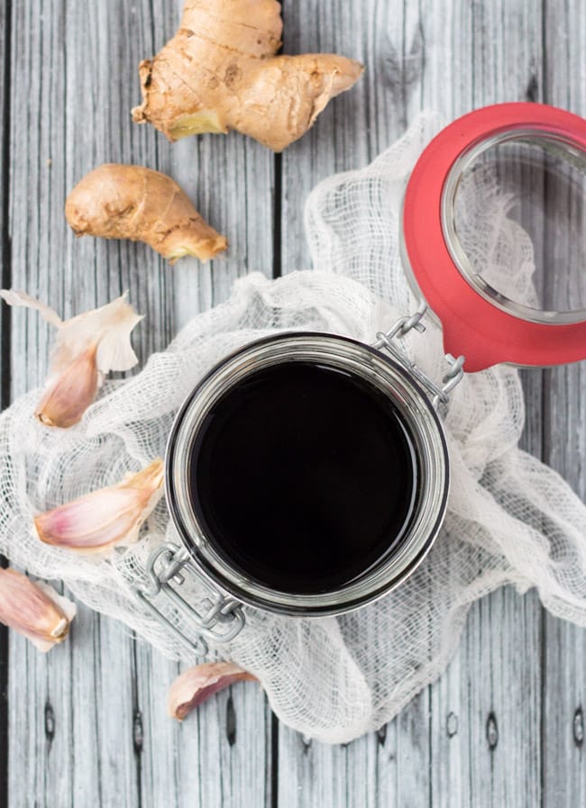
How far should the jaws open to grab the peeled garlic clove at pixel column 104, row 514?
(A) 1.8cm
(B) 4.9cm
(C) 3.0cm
(A)
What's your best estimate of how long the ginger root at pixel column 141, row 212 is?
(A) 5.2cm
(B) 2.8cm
(A)
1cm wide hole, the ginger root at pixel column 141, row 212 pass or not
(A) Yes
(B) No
(B)
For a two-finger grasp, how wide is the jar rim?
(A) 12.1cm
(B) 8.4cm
(B)
